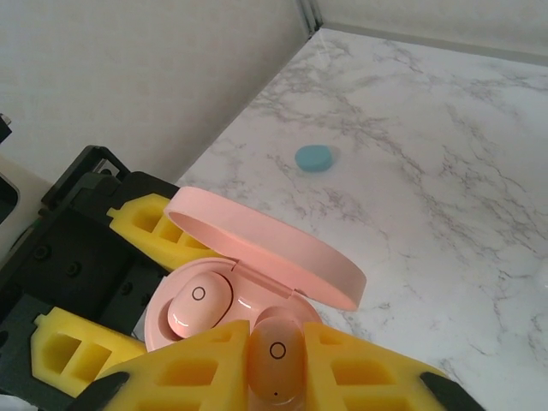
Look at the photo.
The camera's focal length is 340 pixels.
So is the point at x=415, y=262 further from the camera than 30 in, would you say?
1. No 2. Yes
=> 1
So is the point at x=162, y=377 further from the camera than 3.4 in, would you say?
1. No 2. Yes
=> 1
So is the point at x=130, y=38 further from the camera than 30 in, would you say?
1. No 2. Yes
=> 1
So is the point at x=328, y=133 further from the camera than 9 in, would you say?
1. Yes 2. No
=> 1
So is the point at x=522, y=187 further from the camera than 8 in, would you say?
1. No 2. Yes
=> 2
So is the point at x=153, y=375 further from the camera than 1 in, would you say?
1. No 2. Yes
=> 2
